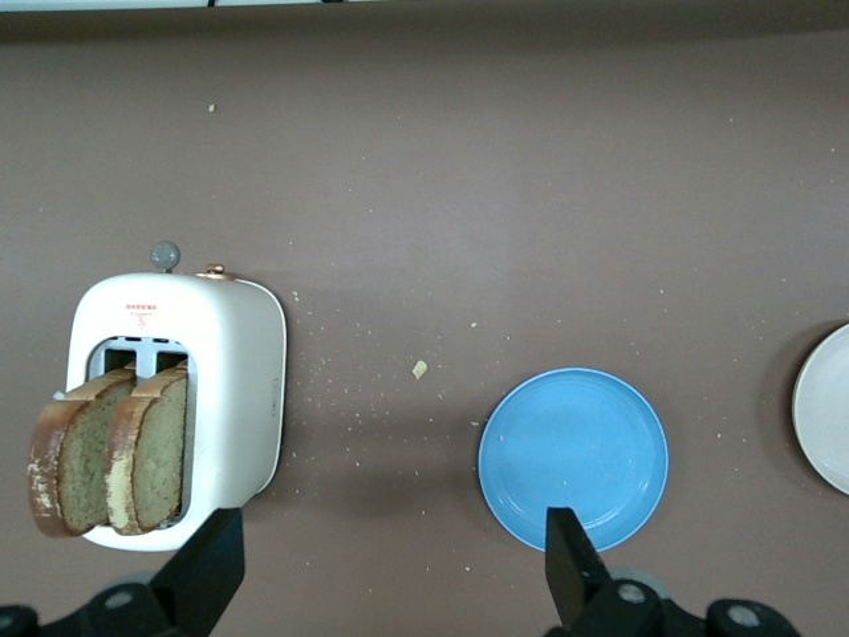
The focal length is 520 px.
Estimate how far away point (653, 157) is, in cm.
54.7
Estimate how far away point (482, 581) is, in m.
0.560
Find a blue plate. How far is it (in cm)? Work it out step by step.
Pixel: (576, 441)
Opposite edges: (479, 459), (667, 459)
Apparent size = 667 - 479 = 188 px
Actual size ≈ 19.6 cm
Depth = focal length · actual size / apparent size = 520 · 19.6 / 188 = 54.2 cm
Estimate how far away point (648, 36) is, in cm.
54.4
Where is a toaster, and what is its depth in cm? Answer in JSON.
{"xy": [216, 321], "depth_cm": 40.0}
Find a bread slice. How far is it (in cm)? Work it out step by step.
Pixel: (69, 437)
Opposite edges: (58, 536), (89, 381)
Apparent size = √((89 - 58)² + (536 - 381)²) = 158 px
Actual size ≈ 10.4 cm
Depth = focal length · actual size / apparent size = 520 · 10.4 / 158 = 34.2 cm
